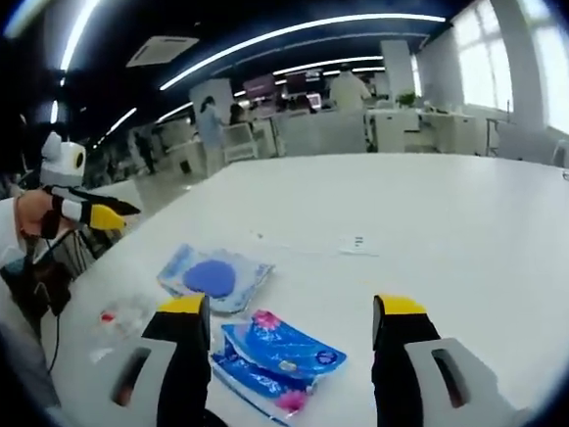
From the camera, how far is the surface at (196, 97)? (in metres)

4.169

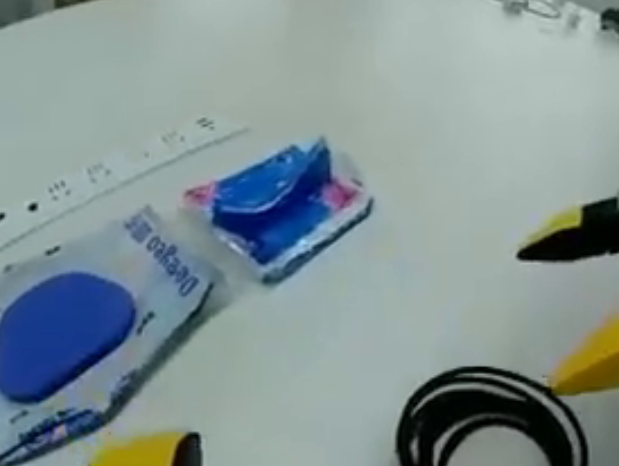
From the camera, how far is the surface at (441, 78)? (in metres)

0.639

